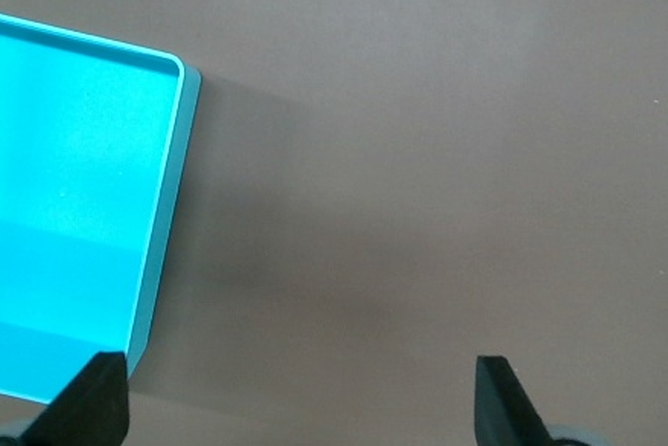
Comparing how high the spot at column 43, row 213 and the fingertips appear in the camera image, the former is higher.
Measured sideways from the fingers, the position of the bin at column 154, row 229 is 15.6 centimetres to the left.
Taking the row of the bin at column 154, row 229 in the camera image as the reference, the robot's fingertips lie below it.
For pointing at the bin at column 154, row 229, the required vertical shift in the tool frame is down.
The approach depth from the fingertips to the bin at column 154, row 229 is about 35.6 centimetres.
